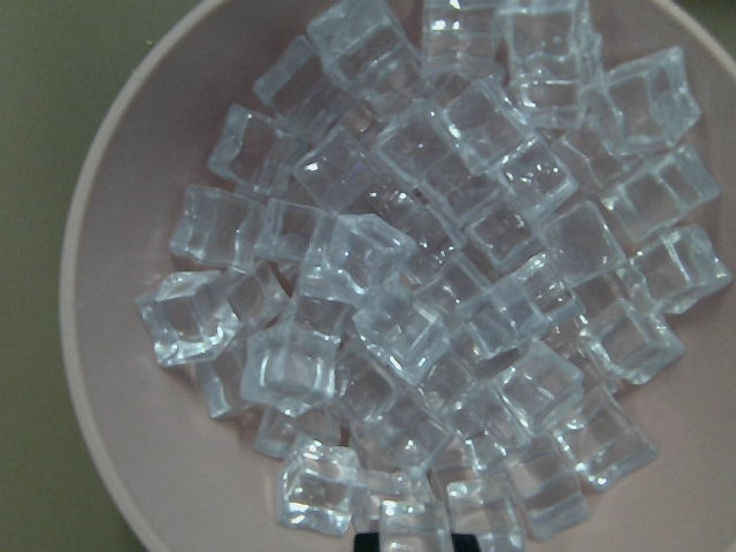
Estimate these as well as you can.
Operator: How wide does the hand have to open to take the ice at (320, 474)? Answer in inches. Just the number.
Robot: 1.0
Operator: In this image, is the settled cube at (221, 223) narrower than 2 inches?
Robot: Yes.
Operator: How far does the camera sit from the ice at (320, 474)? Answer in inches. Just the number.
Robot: 6.6
